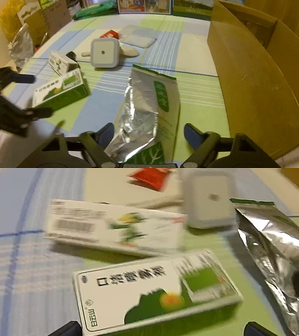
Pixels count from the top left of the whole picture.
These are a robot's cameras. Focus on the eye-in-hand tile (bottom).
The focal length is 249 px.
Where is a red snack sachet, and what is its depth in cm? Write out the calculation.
Position in the image: (151, 172)
Endpoints: (140, 168), (166, 180)
Size in pixels = sqrt((166 - 140)**2 + (180 - 168)**2) = 29 px
Actual size ~ 3.8 cm
Depth = focal length * actual size / size in pixels = 249 * 3.8 / 29 = 32.6 cm
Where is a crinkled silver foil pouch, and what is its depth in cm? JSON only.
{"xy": [289, 264], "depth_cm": 19.6}
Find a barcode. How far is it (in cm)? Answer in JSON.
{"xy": [75, 226], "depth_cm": 20.8}
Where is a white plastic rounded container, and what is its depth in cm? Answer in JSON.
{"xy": [207, 199], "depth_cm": 25.9}
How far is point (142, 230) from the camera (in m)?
0.204
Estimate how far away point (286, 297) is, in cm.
19.4
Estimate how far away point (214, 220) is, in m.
0.264
